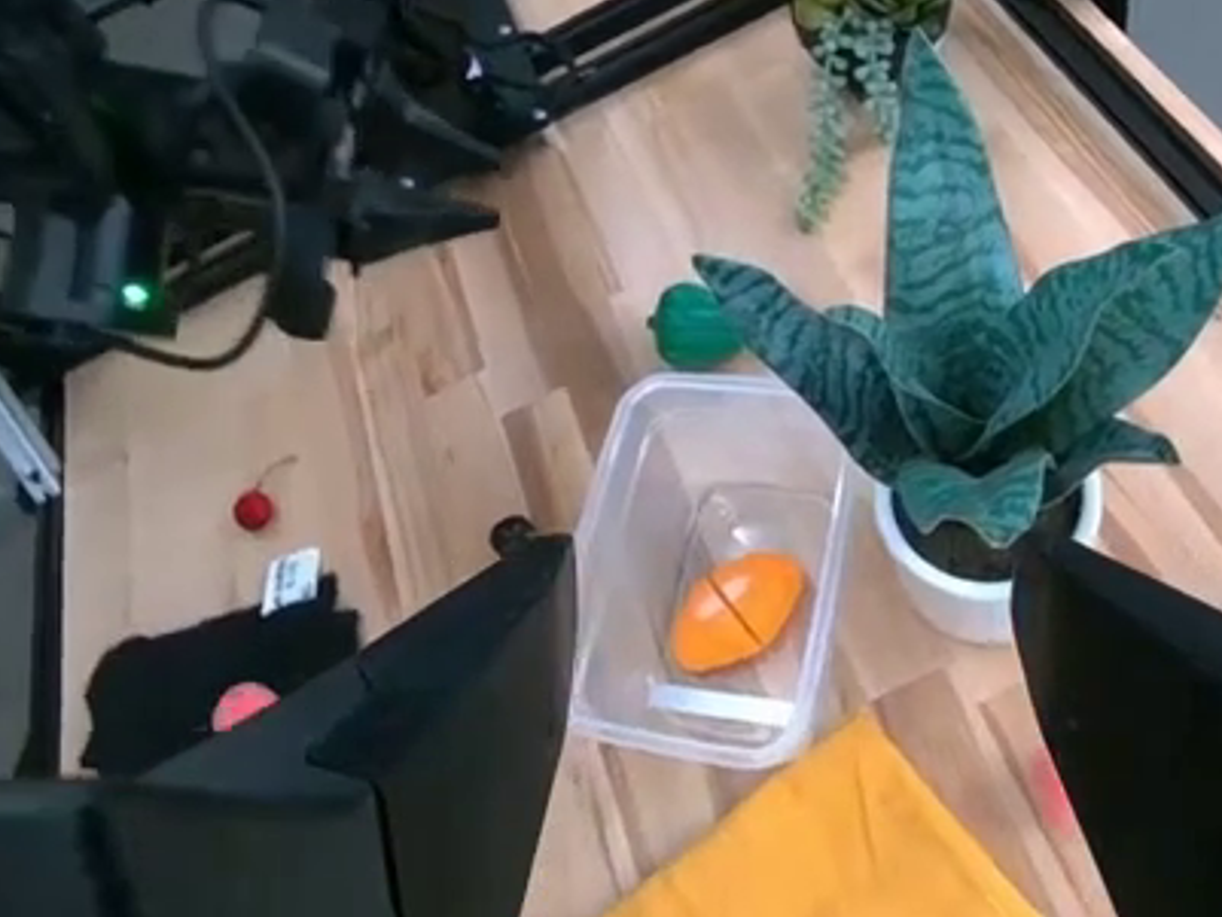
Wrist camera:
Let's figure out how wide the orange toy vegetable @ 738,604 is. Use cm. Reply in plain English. The width across the orange toy vegetable @ 738,604 works out to 4.4 centimeters.
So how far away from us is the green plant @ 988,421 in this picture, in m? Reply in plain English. The camera sees the green plant @ 988,421 at a depth of 0.348 meters.
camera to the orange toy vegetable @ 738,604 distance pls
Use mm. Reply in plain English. Measured from the camera, the orange toy vegetable @ 738,604 is 477 millimeters away.
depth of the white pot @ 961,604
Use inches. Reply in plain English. The white pot @ 961,604 appears at a camera distance of 16.6 inches.
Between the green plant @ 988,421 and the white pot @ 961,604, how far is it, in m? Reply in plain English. The distance from the white pot @ 961,604 to the green plant @ 988,421 is 0.109 meters.
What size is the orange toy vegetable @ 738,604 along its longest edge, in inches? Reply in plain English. Taking its longest dimension, the orange toy vegetable @ 738,604 measures about 2.8 inches.
